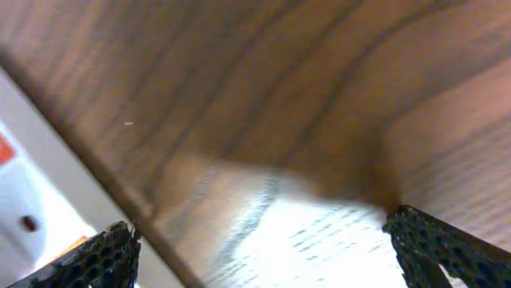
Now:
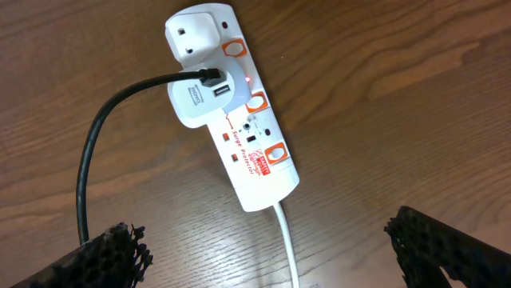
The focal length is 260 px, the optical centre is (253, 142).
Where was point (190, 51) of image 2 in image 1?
out of view
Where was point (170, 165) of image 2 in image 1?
out of view
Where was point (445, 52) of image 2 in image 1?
out of view
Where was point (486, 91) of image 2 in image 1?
out of view
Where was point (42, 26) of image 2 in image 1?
out of view
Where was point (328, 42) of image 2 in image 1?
[224, 48]
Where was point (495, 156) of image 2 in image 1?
out of view
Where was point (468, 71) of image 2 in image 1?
out of view
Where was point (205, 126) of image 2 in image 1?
out of view
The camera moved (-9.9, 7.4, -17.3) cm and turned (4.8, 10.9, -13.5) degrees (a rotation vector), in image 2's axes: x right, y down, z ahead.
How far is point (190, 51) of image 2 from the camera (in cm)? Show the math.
Match in image 1: out of view, so can't triangulate
Estimated depth ≈ 24.2 cm
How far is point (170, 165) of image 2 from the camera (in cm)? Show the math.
Match in image 1: out of view, so can't triangulate
Estimated depth ≈ 28.4 cm
